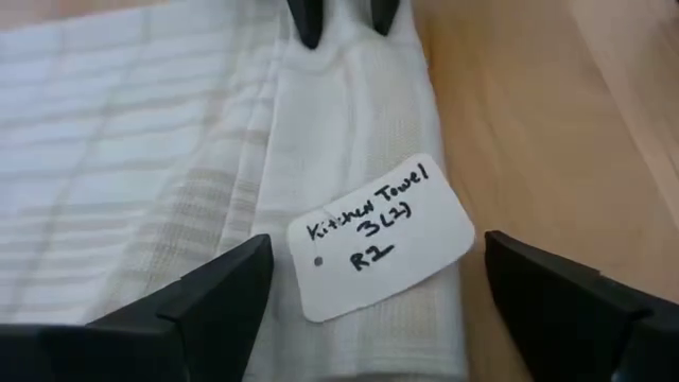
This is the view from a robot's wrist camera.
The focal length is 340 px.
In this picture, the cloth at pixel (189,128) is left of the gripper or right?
left

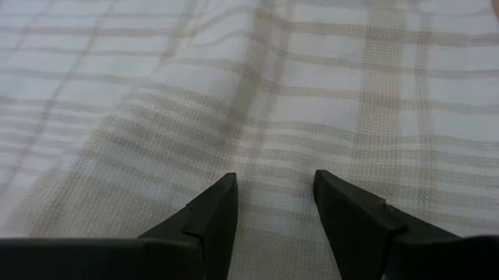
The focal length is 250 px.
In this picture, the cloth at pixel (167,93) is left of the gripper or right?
left

